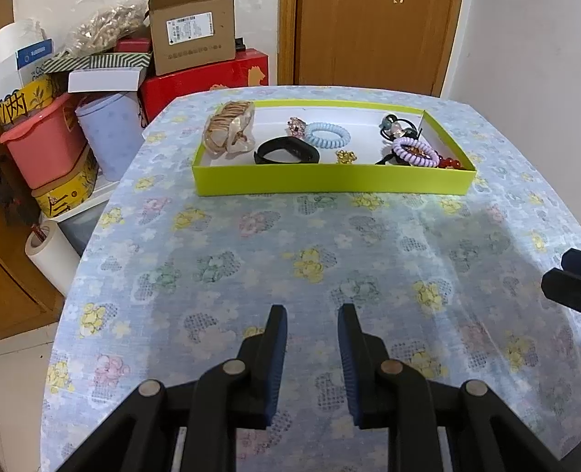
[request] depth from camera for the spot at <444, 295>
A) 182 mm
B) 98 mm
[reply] A) 182 mm
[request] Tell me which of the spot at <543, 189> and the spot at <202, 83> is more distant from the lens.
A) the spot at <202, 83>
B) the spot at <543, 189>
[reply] A) the spot at <202, 83>
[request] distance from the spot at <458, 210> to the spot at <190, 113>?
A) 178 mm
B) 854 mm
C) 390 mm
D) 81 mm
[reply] C) 390 mm
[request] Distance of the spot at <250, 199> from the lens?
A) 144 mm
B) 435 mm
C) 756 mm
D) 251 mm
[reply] D) 251 mm
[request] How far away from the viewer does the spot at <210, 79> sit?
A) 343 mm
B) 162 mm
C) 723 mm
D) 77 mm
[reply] C) 723 mm
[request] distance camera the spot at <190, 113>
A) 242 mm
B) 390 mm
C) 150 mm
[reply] B) 390 mm
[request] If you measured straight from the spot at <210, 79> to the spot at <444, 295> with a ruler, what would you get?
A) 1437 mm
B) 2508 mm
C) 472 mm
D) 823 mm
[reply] D) 823 mm
